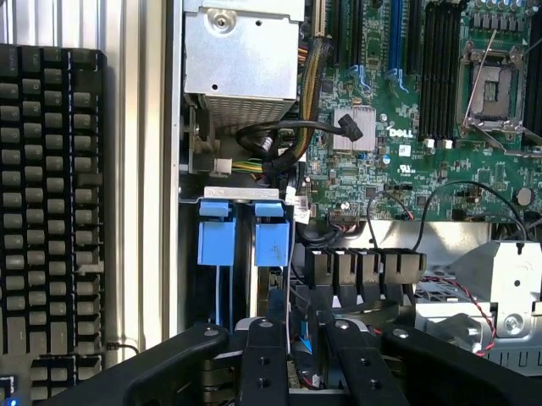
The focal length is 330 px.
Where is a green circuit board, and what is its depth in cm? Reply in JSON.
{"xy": [345, 177], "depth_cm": 34.9}
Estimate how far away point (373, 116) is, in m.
0.333
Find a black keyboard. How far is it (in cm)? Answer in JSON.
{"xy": [52, 86], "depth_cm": 29.4}
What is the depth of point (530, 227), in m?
0.360
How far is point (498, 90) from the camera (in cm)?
36.0
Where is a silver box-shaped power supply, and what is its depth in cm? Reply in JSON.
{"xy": [240, 41], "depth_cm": 18.1}
